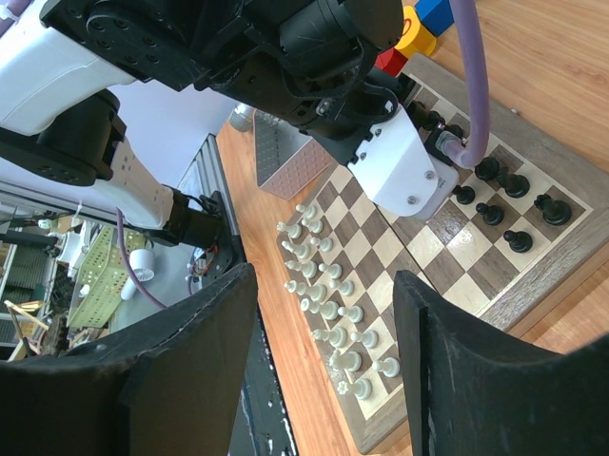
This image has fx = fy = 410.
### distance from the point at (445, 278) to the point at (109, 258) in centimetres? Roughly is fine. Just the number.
91

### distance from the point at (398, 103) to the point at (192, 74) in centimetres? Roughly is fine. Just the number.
13

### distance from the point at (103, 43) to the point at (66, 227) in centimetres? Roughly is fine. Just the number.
158

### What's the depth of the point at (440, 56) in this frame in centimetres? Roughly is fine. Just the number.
44

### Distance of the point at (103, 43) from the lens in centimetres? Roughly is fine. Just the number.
22

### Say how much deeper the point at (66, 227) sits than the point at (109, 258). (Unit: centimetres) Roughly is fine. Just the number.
58

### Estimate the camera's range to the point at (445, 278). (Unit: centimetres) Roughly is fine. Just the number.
32

